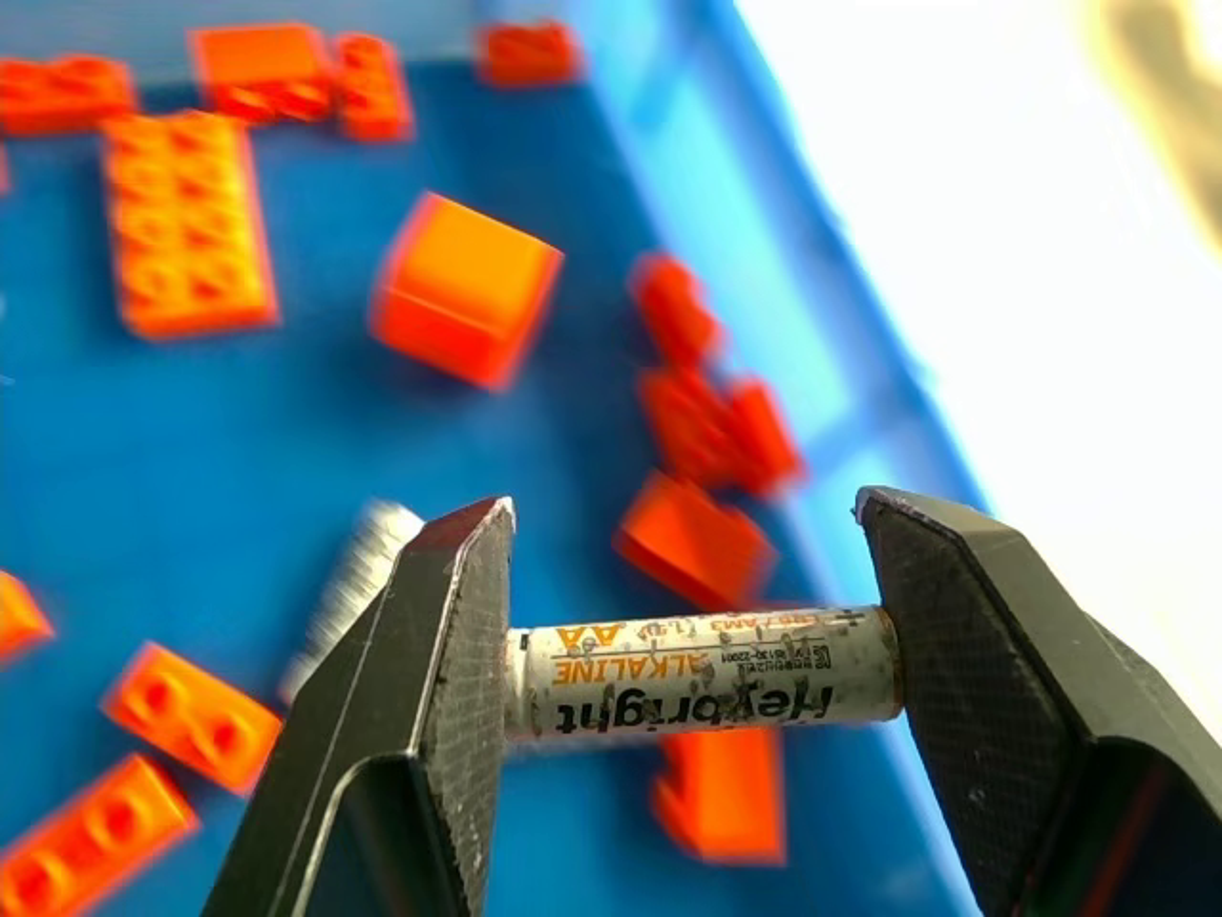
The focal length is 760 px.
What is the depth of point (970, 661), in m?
0.072
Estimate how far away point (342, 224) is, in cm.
19.5
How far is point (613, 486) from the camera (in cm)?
18.4
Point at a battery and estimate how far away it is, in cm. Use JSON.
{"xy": [697, 675], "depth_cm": 9.1}
